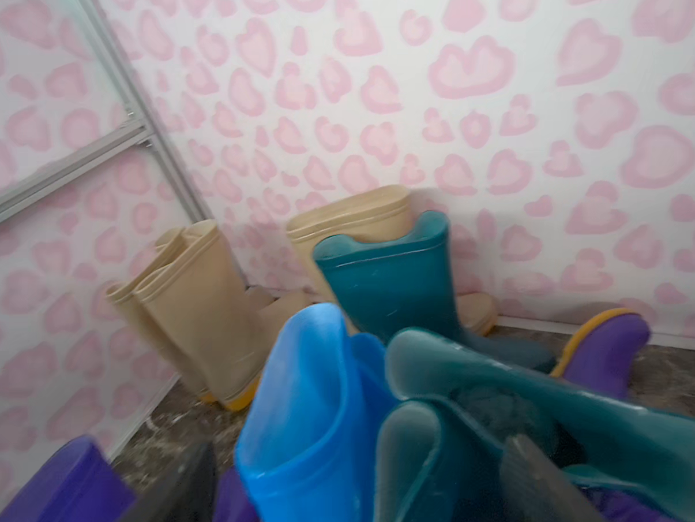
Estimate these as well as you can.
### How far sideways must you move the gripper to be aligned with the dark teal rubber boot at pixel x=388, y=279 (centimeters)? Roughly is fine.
Right: 3cm

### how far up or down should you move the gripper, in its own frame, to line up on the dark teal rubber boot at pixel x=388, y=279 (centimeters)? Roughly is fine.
Down: 15cm

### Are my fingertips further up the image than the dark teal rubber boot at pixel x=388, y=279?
No

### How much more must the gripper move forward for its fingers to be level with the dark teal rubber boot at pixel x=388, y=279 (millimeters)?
Around 305mm

